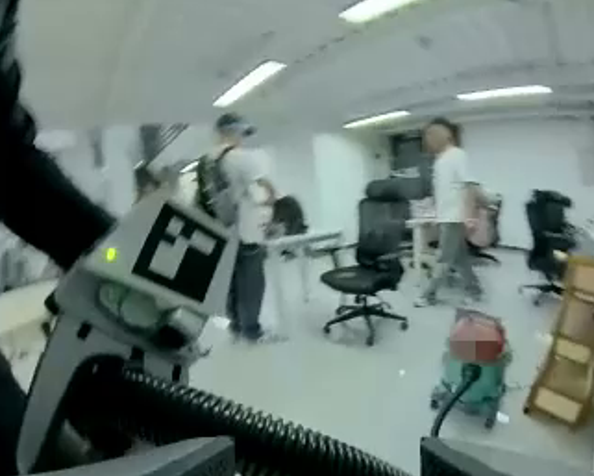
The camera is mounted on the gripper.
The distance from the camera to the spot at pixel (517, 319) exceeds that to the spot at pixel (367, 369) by 0.4 metres.
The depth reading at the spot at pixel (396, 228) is 2.1 metres.
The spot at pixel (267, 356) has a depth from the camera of 1.8 metres.
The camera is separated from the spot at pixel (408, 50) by 3.4 metres.
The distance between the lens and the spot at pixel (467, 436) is 0.9 metres.
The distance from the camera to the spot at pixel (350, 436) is 1.0 metres.
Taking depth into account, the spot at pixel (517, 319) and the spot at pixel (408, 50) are 3.5 metres apart.
